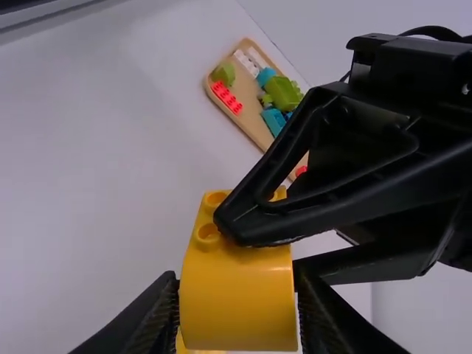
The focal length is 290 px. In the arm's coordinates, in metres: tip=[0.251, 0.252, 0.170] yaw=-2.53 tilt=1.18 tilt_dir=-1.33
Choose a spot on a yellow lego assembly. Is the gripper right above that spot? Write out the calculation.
Yellow lego assembly: pixel (238, 314)
Spot straight below the gripper: (239, 286)
Error right in the picture ≈ -0.010 m
Error up in the picture ≈ -0.011 m
Picture right, in the arm's axes = (cos(yaw), sin(yaw)) = (cos(-2.53), sin(-2.53)) = (-0.819, -0.574)
Picture up, in the arm's axes = (-sin(yaw), cos(yaw)) = (0.574, -0.819)
Move = error right × picture right + error up × picture up = -0.010 × (-0.819, -0.574) + (-0.011) × (0.574, -0.819) = (0.002, 0.015) m
Target = tip + move = (0.251, 0.252) + (0.002, 0.015) = (0.253, 0.267) m
Distance to move = √(0.002² + 0.015²) = 0.015 m
Lined up (within 0.02 m)? 0.015 < 0.02, so yes
